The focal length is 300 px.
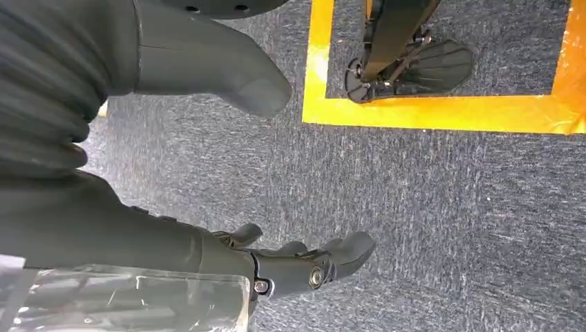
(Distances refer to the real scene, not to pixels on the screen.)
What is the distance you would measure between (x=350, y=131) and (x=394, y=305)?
368 mm

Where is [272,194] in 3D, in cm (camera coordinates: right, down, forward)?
(-5.4, 6.6, 77.3)

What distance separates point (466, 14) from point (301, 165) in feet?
1.427

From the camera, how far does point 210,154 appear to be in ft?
2.991

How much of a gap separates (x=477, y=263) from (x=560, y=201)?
158 mm

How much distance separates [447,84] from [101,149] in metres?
1.397

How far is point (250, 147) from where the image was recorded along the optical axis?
816mm

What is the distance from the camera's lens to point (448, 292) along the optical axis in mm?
542

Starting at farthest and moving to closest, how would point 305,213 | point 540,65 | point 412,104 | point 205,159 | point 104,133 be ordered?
point 104,133
point 205,159
point 305,213
point 412,104
point 540,65

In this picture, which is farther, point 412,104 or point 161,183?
point 161,183

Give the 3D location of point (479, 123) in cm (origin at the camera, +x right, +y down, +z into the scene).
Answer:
(31.8, -7.7, 50.8)

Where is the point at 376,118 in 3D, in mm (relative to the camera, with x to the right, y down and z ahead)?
(171, -101, 611)

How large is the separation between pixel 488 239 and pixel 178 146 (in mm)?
895

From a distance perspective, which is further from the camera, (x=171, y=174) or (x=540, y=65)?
(x=171, y=174)

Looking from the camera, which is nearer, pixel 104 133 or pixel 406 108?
pixel 406 108

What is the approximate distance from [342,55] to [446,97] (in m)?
0.240

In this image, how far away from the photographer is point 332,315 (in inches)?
26.72

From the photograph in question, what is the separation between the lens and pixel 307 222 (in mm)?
712

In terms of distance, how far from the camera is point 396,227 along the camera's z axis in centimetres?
59.3

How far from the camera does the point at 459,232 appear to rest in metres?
0.529

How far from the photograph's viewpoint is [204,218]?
931mm

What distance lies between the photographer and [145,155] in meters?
1.122

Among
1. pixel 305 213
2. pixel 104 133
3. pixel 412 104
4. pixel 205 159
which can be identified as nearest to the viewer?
pixel 412 104
